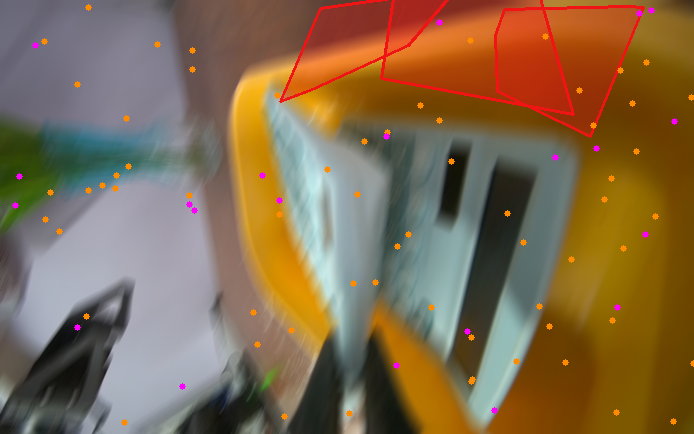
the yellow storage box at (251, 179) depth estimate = 19.7 centimeters.
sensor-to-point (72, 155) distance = 31.5 centimeters.
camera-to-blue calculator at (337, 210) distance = 7.5 centimeters.
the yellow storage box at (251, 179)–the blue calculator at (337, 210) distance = 14.5 centimeters.
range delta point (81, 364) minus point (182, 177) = -12.9 centimeters.
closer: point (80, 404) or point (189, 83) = Point (80, 404).
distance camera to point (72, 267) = 51.8 centimeters.
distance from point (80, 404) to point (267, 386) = 33.8 centimeters.
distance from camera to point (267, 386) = 53.8 centimeters.
